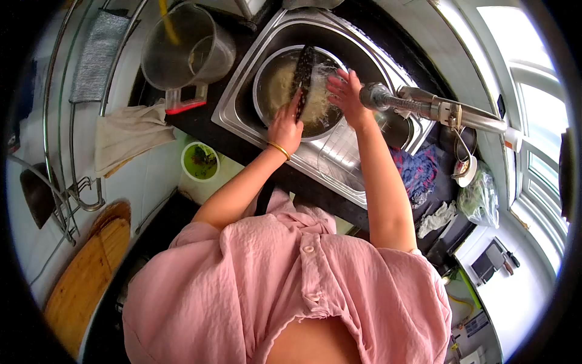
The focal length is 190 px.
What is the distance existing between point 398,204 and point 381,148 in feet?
0.368

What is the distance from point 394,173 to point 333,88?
256mm

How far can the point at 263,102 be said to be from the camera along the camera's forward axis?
53.9cm

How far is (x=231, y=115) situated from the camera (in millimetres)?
454

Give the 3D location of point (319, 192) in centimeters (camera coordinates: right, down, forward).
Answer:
(9.2, 5.4, 59.1)

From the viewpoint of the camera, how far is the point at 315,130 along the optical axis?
58.4 centimetres

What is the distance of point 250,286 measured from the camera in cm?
17.3

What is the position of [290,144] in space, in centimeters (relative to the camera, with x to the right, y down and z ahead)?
(0.0, -6.6, 40.1)

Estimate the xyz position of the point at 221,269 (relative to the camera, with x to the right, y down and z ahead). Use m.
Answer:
(-0.070, 0.096, 0.164)

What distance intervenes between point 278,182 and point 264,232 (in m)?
0.347

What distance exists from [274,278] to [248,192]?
206mm

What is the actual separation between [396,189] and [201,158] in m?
1.128

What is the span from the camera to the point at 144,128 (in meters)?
0.376

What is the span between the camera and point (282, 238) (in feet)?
0.853

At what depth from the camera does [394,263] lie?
0.205m

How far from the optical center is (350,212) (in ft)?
1.987

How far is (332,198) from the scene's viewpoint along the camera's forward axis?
594 mm
